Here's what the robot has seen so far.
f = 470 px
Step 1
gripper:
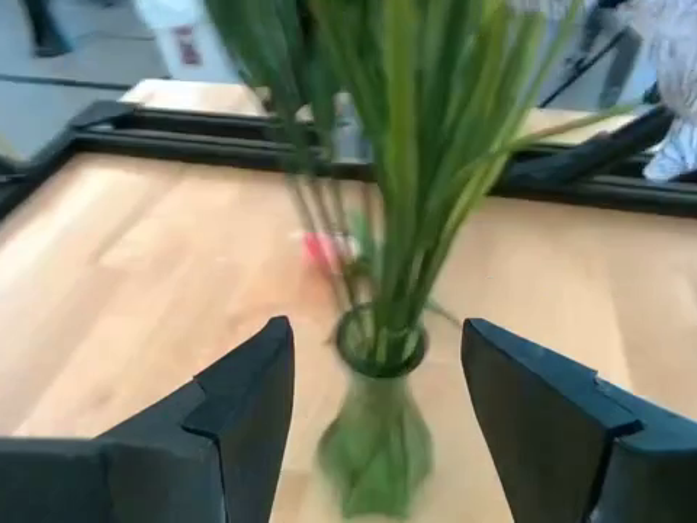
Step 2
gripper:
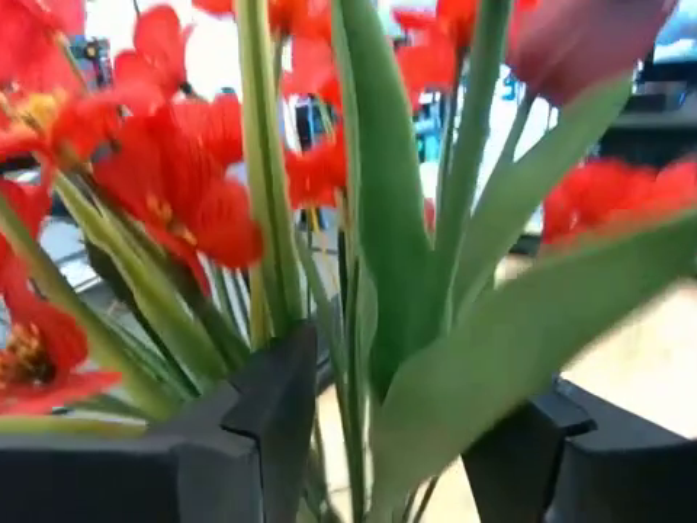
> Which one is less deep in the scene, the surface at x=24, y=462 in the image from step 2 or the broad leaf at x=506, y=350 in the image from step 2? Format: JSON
{"result": "surface at x=24, y=462 in the image from step 2"}
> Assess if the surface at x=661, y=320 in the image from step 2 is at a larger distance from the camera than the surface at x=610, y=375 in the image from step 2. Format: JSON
{"result": true}
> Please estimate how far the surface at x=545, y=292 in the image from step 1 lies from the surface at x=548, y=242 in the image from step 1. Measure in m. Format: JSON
{"result_m": 0.057}
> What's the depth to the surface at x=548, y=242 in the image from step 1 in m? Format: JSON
{"result_m": 0.398}
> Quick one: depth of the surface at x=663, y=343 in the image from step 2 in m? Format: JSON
{"result_m": 0.481}
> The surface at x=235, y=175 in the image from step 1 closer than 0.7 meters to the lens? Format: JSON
{"result": true}
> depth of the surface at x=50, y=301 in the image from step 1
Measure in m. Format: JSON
{"result_m": 0.371}
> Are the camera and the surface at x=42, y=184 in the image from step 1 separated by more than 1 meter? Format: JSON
{"result": false}
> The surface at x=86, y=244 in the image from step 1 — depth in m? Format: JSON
{"result_m": 0.418}
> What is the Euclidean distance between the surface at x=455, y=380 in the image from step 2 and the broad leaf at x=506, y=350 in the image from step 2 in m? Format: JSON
{"result_m": 0.010}
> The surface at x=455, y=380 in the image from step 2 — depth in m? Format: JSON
{"result_m": 0.080}
